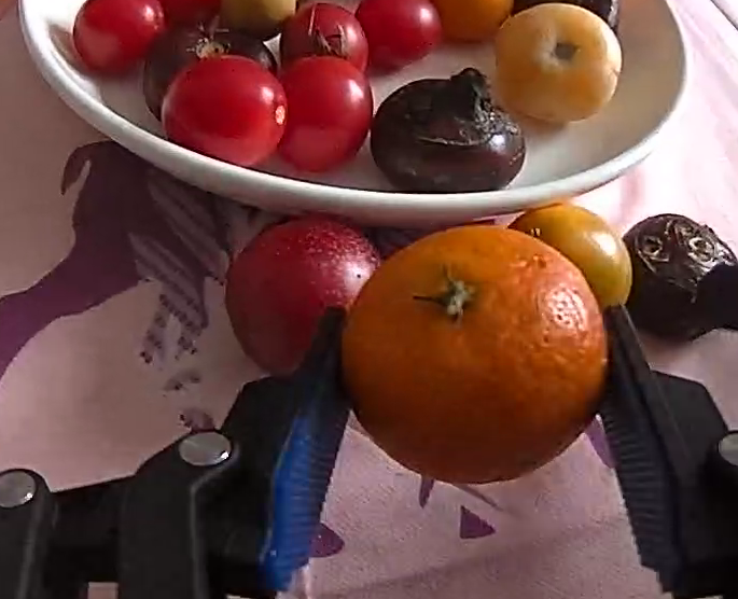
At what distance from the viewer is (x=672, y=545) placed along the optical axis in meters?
0.070

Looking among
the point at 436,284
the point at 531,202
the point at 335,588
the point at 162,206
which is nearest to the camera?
the point at 436,284

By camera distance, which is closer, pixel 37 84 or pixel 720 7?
pixel 37 84

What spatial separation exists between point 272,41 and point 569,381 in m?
0.159

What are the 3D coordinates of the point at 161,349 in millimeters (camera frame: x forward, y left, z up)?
(164, 53, -14)

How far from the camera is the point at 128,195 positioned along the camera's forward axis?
188mm

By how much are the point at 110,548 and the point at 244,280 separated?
0.255ft

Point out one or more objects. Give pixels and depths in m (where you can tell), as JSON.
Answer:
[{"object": "red fruit", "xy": [294, 288], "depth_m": 0.141}, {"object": "white plate", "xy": [634, 35]}]

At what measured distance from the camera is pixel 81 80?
186 mm

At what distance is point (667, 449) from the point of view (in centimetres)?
8.1

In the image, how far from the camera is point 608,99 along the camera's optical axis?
0.204 meters

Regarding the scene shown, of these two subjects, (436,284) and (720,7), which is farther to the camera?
(720,7)

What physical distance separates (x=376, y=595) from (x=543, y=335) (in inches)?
2.98

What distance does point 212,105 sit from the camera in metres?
0.154

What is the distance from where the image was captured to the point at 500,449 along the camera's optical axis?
0.333ft

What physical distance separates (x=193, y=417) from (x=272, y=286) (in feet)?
0.134

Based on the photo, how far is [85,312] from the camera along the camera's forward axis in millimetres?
166

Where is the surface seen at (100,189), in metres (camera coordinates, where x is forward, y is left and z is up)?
(0.188, 0.082, 0.030)
